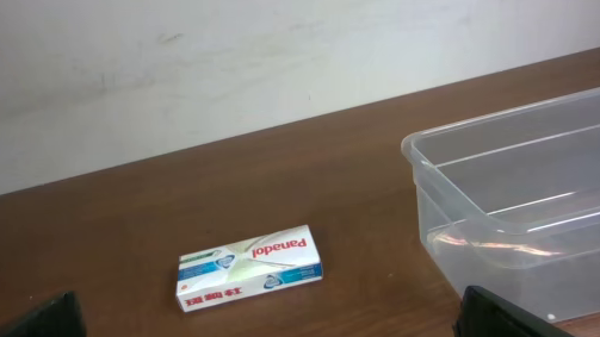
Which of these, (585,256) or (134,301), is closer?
(585,256)

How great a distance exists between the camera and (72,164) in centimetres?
60.8

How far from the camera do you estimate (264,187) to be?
1.583ft

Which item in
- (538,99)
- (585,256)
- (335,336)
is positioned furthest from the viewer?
(538,99)

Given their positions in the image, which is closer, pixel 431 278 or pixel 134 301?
pixel 431 278

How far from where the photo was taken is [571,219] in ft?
0.695

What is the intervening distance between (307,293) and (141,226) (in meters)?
0.238

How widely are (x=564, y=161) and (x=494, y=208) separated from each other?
7.0 cm

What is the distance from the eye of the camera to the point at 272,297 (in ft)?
1.064

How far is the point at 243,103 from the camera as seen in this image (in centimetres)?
61.6

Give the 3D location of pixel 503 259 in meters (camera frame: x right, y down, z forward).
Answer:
(0.116, 0.052, 0.228)

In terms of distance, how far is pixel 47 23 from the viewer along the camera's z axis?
0.511 metres

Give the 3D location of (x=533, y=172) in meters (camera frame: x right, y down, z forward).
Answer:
(0.201, 0.003, 0.345)

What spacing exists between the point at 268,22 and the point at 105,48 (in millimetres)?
239

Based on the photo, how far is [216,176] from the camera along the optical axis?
20.76 inches

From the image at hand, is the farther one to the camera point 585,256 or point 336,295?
point 336,295

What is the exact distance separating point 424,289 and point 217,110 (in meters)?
0.426

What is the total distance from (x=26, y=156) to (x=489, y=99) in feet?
2.358

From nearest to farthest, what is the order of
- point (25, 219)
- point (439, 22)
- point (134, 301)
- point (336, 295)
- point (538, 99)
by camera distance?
point (336, 295), point (134, 301), point (25, 219), point (538, 99), point (439, 22)

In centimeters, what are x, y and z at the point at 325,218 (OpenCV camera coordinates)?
(2.5, 5.2, 40.6)

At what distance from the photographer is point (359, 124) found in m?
0.590

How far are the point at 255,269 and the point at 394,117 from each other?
36.3 cm

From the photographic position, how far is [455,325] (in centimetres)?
27.5
